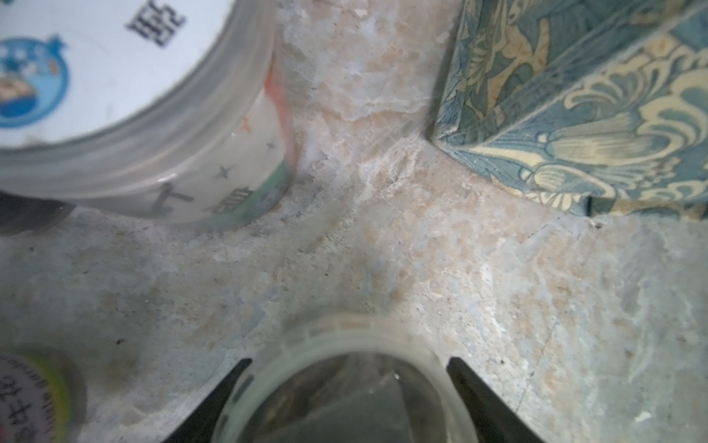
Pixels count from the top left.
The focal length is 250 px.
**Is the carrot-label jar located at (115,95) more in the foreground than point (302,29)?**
yes

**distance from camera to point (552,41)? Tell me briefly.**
Approximately 3.6 inches.

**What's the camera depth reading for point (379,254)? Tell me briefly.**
Approximately 5.3 inches.

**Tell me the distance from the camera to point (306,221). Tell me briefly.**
Roughly 5.1 inches.

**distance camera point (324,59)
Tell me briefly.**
Somewhere near 5.7 inches.

